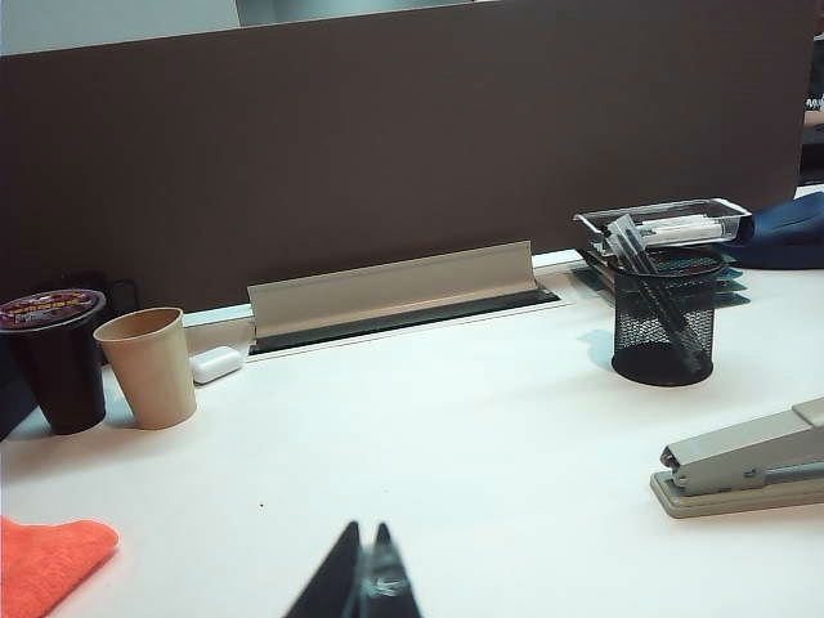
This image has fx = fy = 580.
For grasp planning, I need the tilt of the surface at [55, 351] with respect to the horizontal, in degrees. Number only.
78
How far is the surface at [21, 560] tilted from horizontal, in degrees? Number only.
5
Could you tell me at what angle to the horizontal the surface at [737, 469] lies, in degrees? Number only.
87
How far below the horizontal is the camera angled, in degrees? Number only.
20
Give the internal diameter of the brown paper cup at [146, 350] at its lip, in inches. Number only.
2.5
